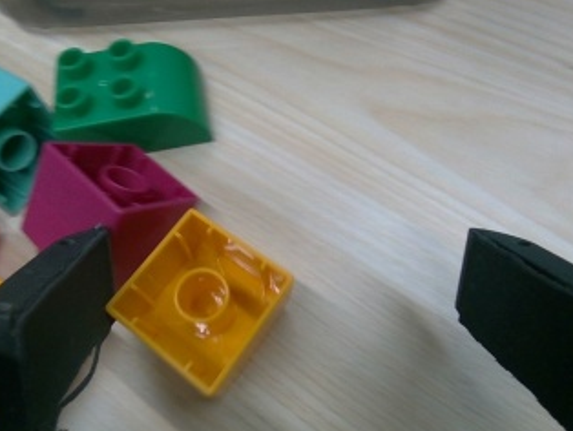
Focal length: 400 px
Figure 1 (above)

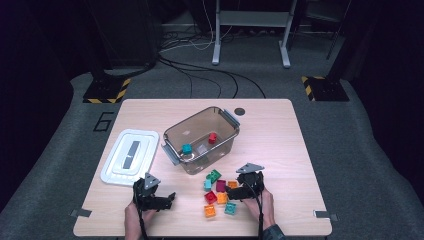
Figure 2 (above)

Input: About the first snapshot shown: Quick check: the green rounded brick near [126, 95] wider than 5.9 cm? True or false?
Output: False.
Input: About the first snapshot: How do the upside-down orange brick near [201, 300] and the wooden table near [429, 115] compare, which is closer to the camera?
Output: Between the upside-down orange brick near [201, 300] and the wooden table near [429, 115], the lens is nearest to the upside-down orange brick.
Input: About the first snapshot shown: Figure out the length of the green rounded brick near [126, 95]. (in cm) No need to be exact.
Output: The longest measurement of the green rounded brick near [126, 95] is around 5 cm.
